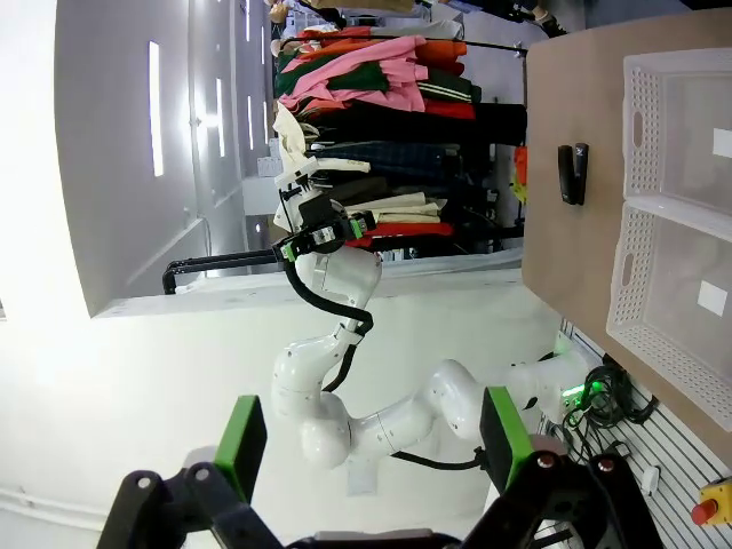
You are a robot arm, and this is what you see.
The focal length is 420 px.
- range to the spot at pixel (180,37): 112.5in
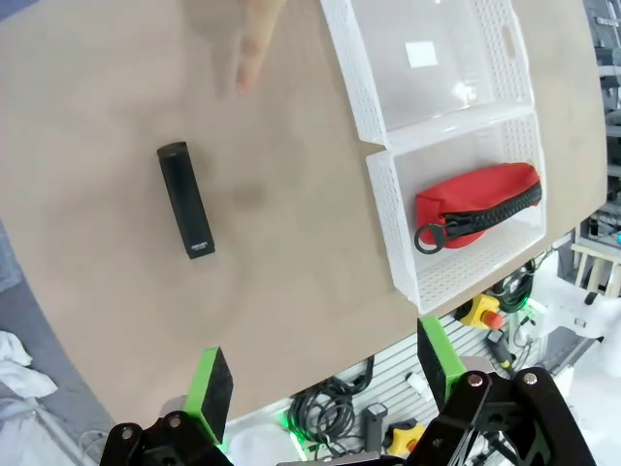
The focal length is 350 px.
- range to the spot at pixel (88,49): 10.2in
